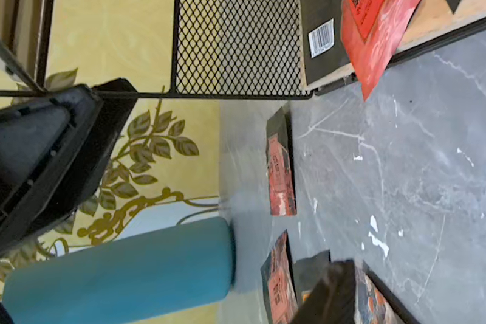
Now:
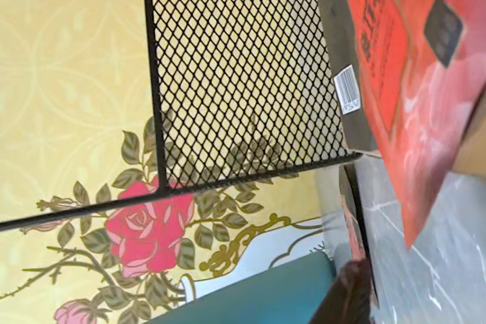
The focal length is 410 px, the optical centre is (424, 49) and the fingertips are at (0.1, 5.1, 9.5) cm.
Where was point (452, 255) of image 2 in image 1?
[377, 116]
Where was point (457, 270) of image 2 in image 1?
[379, 123]
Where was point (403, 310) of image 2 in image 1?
[324, 191]
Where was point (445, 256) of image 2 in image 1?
[371, 122]
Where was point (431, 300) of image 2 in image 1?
[354, 160]
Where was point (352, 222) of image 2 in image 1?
[279, 155]
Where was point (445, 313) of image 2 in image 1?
[365, 158]
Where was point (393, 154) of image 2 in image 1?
[364, 51]
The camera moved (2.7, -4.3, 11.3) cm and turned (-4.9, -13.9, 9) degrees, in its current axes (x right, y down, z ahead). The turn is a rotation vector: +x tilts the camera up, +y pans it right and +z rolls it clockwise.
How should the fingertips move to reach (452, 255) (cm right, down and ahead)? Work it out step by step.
Match in image 1: (377, 116)
Lens distortion: small
With the camera's turn undone = (377, 116) rotated by (4.9, 13.9, -9) degrees = (485, 79)
Parallax in y = 79 - 255 = -176 px
Pixels from centre = 79 - 49 = 30 px
Depth = (focal length * move down - pixels from centre * move ahead) / parallax = (410 * (-4.3) - 30 * 11.3) / (-176) = (-1763 - 339) / (-176) = -2102 / (-176) = 11.9 cm
Right of the camera ~ 0.8 cm
Down from the camera ~ 5.6 cm
From the fingertips = (right, down, depth) - fingertips = (0.8, 5.6, 11.9) - (0.1, 5.1, 9.5) = (0.7, 0.5, 2.4) cm
If I closed now, would that point be between the fingertips? no
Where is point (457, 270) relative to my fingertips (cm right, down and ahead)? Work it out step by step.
Match in image 1: (379, 123)
Lens distortion: small
With the camera's turn undone = (379, 123) rotated by (4.9, 13.9, -9) degrees = (488, 86)
Parallax in y = 86 - 270 = -184 px
Pixels from centre = 86 - 49 = 37 px
Depth = (focal length * move down - pixels from centre * move ahead) / parallax = (410 * (-4.3) - 37 * 11.3) / (-184) = (-1763 - 418.1) / (-184) = -2181.1 / (-184) = 11.9 cm
Right of the camera ~ 1.0 cm
Down from the camera ~ 6.0 cm
From the fingertips = (right, down, depth) - fingertips = (1.0, 6.0, 11.9) - (0.1, 5.1, 9.5) = (0.9, 0.9, 2.4) cm
If I closed now, would that point be between the fingertips? no
